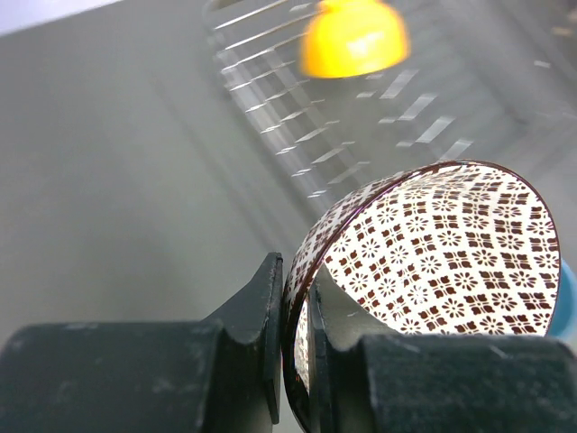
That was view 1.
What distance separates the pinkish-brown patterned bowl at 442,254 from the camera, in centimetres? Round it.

16 cm

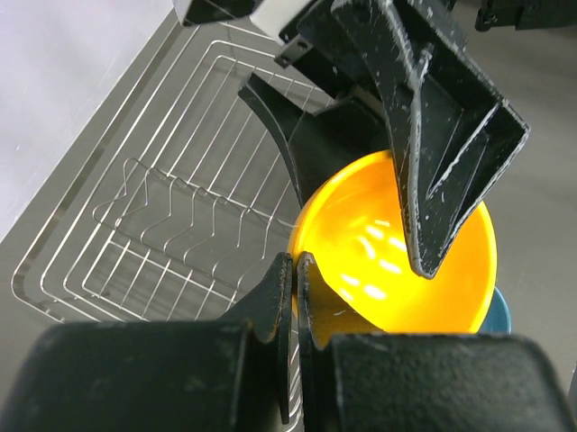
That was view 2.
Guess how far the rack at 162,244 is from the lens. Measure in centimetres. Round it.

45 cm

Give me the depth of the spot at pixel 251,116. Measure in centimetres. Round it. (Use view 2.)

49 cm

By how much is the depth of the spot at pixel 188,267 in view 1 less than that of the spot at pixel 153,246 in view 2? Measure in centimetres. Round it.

9 cm

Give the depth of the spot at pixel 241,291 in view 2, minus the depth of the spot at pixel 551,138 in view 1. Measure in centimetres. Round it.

-9 cm

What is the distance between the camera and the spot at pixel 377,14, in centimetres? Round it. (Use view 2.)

12 cm

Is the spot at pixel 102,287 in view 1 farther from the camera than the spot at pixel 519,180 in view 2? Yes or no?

no

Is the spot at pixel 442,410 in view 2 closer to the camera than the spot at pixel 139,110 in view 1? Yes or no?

yes

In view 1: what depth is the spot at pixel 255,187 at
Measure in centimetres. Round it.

40 cm

